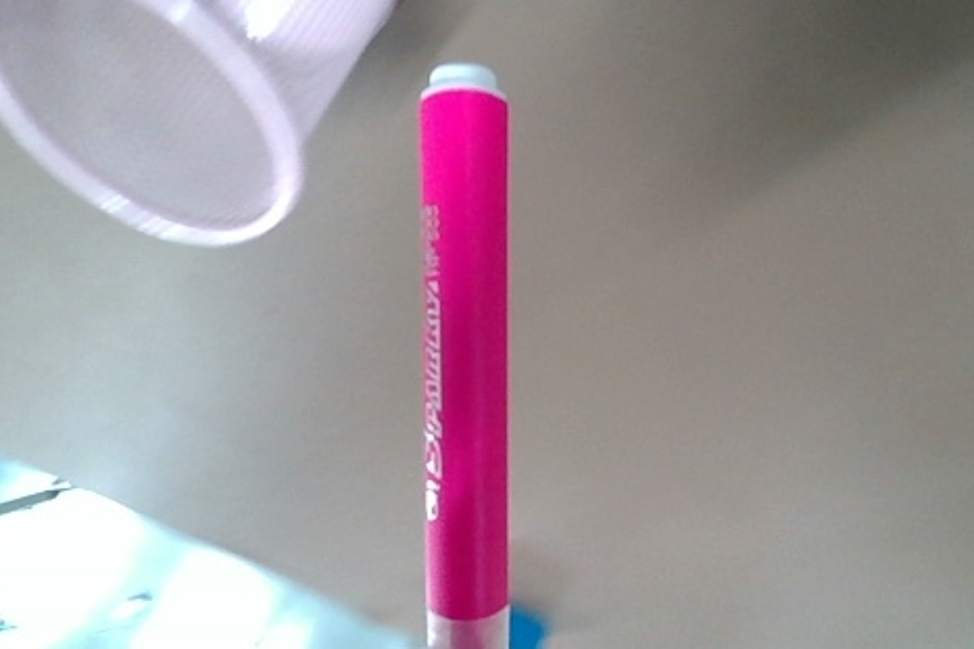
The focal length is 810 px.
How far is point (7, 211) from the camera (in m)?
0.425
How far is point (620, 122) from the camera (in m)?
0.291
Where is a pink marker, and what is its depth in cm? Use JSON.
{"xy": [461, 109], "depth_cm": 12.5}
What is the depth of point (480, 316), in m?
0.132
